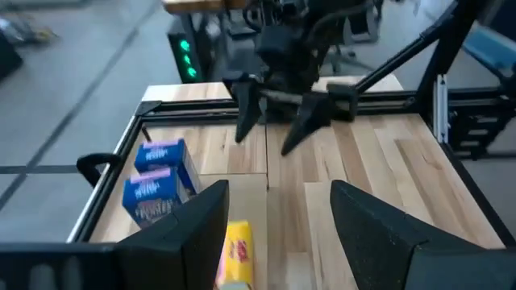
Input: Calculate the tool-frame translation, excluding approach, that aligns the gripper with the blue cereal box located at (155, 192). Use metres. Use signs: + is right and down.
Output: [-0.151, 0.122]
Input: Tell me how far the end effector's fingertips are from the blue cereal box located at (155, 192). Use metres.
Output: 0.287
